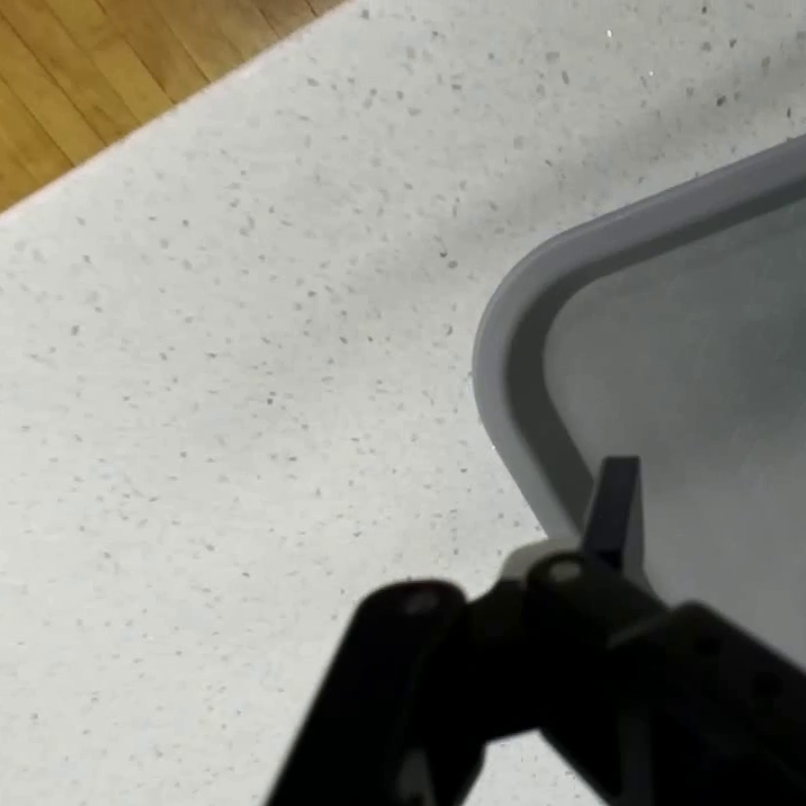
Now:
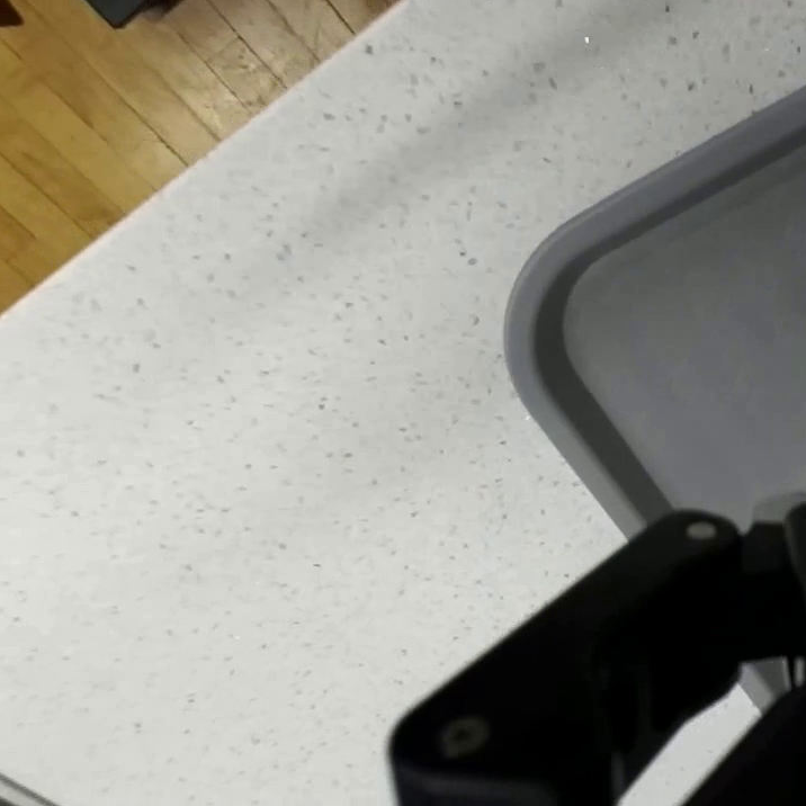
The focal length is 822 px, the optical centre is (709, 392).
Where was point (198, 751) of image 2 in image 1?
[99, 753]
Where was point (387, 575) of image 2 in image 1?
[322, 596]
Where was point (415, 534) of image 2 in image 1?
[358, 555]
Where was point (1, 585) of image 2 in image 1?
out of view
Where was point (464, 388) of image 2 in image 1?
[428, 404]
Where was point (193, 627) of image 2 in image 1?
[106, 620]
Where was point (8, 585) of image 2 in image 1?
out of view
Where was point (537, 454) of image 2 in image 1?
[501, 487]
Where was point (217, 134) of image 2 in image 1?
hidden
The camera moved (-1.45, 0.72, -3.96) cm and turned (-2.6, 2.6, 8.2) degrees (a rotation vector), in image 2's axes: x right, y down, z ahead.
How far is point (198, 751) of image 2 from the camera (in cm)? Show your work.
In image 1: (99, 753)
Lens distortion: small
Corrected for the turn = (99, 753) rotated by (2.6, -2.6, -8.2) degrees = (110, 807)
Shift in x = 110 - 198 = -88 px
Pixels from centre = 110 - 709 = -599 px
Depth = (focal length × move right - pixels from centre × move ahead) / shift = (822 × (-1.45) - (-599) × (-3.96)) / (-88) = (-1191.9 - 2372.04) / (-88) = -3563.94 / (-88) = 40.5 cm
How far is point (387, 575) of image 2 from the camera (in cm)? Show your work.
In image 1: (322, 596)
Lens distortion: small
Corrected for the turn = (322, 596) rotated by (2.6, -2.6, -8.2) degrees = (312, 617)
Shift in x = 312 - 387 = -75 px
Pixels from centre = 312 - 709 = -397 px
Depth = (focal length × move right - pixels from centre × move ahead) / shift = (822 × (-1.45) - (-397) × (-3.96)) / (-75) = (-1191.9 - 1572.12) / (-75) = -2764.02 / (-75) = 36.9 cm
